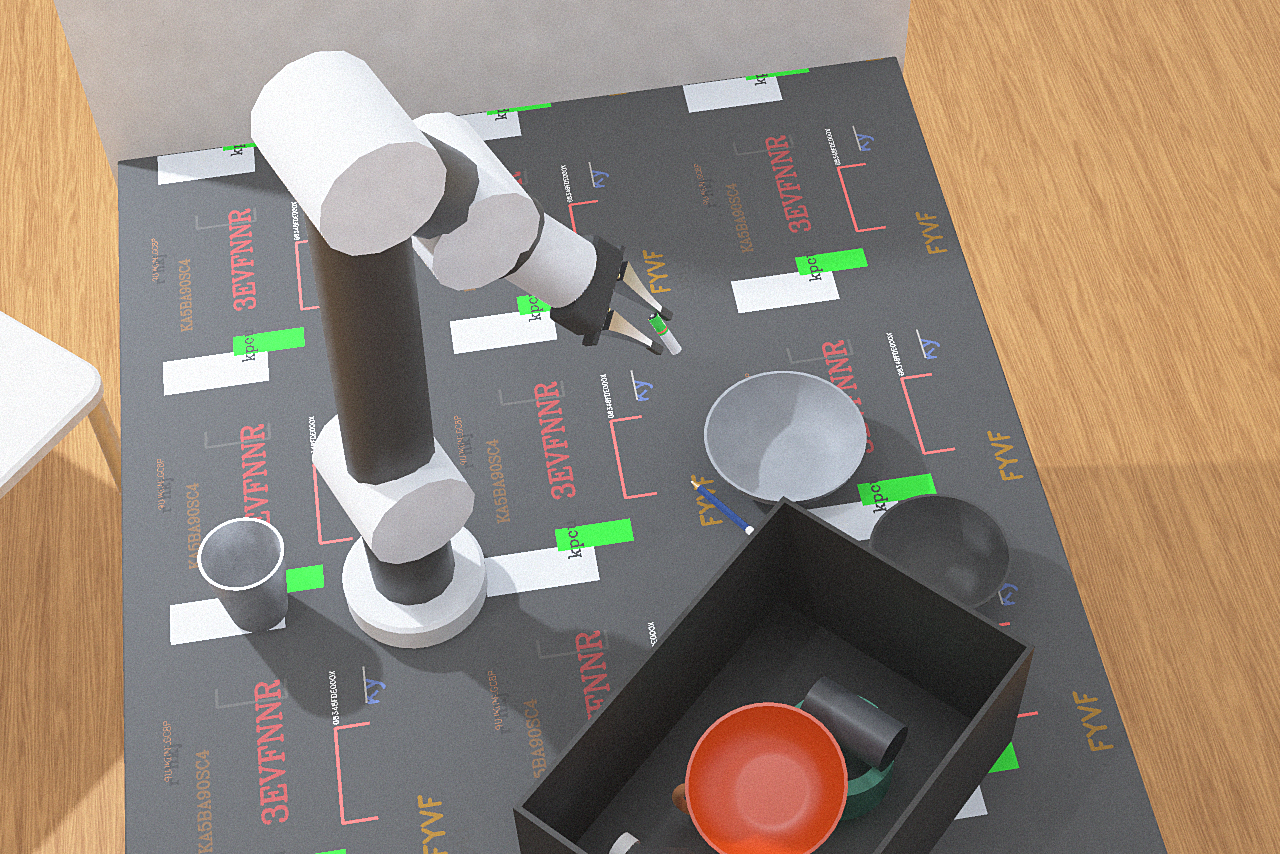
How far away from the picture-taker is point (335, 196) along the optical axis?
1450 mm

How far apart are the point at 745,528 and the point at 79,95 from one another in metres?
2.103

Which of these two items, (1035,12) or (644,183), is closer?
(644,183)

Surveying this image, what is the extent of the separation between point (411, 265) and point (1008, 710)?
25.49 inches

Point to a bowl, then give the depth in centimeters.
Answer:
(947, 545), 198.3 centimeters

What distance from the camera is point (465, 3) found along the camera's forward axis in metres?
2.230

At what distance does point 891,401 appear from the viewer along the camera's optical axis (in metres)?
2.097

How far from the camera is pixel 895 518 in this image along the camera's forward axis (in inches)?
77.47

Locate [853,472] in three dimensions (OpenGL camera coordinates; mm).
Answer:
(208, -44, -1991)

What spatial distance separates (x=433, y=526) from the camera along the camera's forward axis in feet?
5.948

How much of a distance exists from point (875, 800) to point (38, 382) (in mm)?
1375

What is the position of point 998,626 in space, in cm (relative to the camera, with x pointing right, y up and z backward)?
(30.5, -17.0, -173.9)

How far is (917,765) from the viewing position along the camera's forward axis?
1.848 meters

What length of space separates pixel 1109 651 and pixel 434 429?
1247 millimetres

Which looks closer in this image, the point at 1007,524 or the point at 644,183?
the point at 1007,524

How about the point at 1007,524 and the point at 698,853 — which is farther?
the point at 1007,524

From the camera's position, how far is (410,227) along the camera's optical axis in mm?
1518

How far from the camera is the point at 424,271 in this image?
2.220 meters
